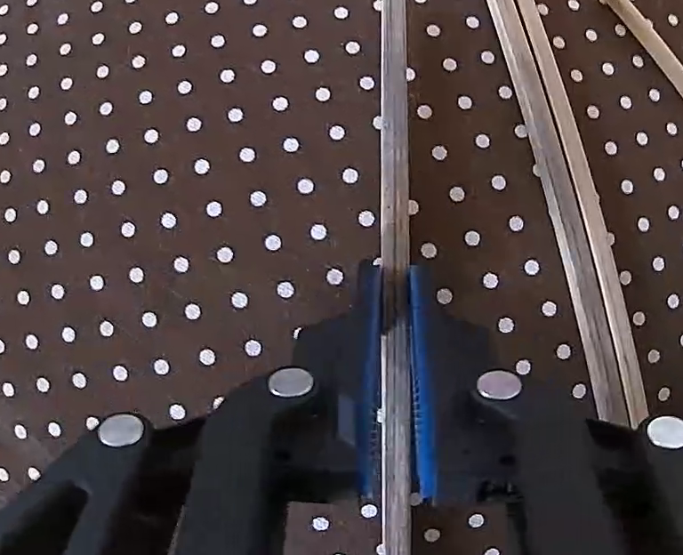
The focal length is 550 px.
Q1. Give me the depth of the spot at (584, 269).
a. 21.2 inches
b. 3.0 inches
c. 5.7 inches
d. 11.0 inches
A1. c

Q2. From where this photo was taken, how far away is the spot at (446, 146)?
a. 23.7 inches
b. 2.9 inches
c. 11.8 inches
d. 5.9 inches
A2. d

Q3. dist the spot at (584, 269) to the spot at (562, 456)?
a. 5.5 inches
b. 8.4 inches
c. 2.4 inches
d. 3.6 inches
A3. d

